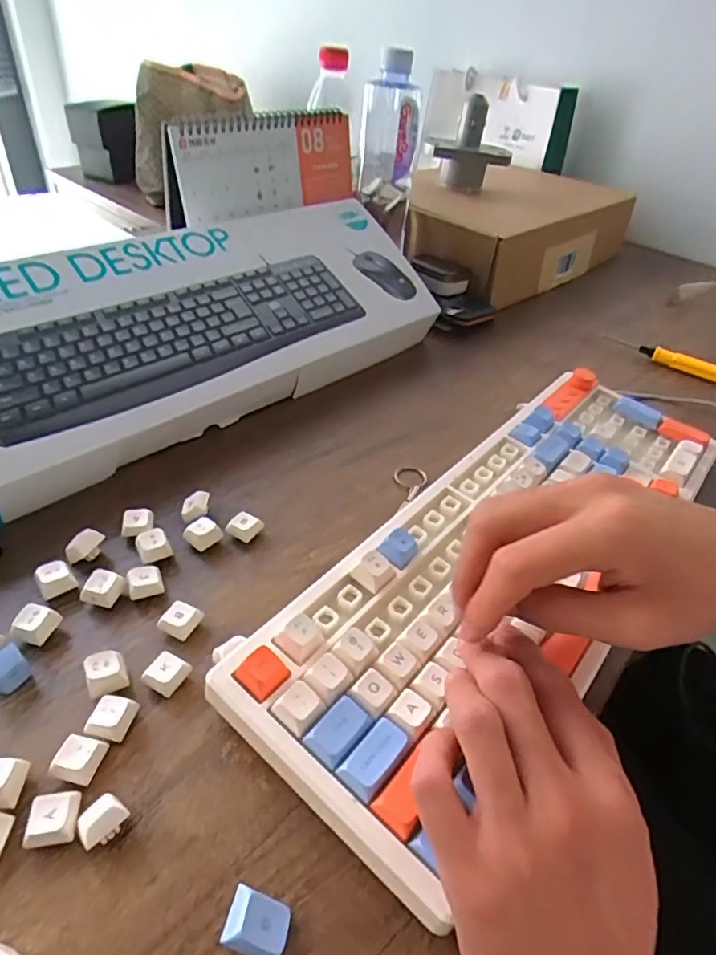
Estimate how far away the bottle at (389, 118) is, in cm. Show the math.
Endpoints: (397, 47), (384, 183)
Physical span ~ 14.5 cm
Span in pixels = sqrt((397 - 384)**2 + (183 - 47)**2) = 137 px
Focal length ~ 560 px
Depth = focal length * physical span / span in pixels = 560 * 14.5 / 137 = 59.3 cm
